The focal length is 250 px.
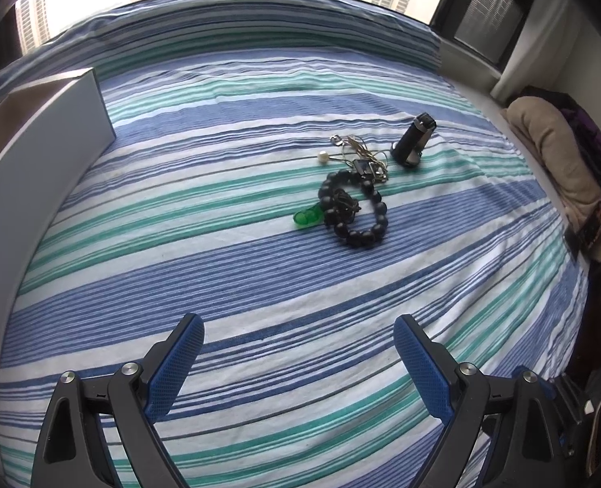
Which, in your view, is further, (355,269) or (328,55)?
(328,55)

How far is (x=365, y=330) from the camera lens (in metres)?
0.17

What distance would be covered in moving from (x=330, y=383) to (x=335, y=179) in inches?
6.78

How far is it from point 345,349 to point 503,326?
193 mm

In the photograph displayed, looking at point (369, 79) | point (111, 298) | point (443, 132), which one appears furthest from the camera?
point (369, 79)

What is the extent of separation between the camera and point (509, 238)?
0.852 feet

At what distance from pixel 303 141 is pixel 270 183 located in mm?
71

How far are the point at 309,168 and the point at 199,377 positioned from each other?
0.20 meters

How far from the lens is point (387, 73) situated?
1.363 ft

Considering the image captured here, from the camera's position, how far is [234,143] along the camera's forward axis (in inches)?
9.30

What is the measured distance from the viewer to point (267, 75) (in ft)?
1.05

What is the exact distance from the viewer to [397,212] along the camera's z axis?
0.23 meters

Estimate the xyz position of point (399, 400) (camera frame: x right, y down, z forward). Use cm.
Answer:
(7.5, 11.8, 15.0)

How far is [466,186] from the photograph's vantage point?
284 millimetres

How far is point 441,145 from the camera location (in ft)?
0.98

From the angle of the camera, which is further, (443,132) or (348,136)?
(443,132)

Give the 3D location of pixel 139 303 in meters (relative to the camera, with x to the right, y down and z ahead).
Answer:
(-0.117, 0.043, 0.151)

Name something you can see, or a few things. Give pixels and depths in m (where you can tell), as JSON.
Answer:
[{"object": "white pearl", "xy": [323, 157], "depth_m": 0.239}, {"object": "striped bedspread", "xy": [219, 270], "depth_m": 0.175}, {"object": "small green pendant", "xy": [306, 217], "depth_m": 0.203}, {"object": "black bead bracelet", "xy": [354, 212]}, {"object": "watch", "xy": [412, 145], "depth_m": 0.236}, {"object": "grey box", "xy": [45, 169]}]
